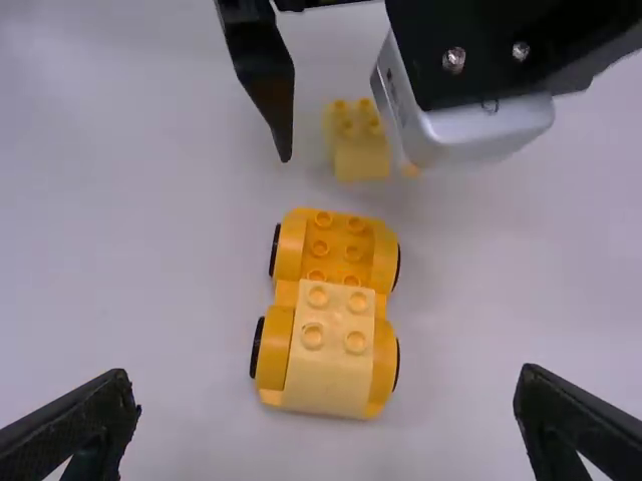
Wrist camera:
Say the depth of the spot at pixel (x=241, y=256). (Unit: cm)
20.6 cm.

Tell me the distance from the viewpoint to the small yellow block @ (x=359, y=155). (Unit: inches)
9.0 in.

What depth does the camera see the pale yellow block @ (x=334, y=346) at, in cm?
15.0 cm.

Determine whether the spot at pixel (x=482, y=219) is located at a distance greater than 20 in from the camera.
No.

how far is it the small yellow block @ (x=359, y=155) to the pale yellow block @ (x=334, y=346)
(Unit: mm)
121 mm.

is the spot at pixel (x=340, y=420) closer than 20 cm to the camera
Yes.

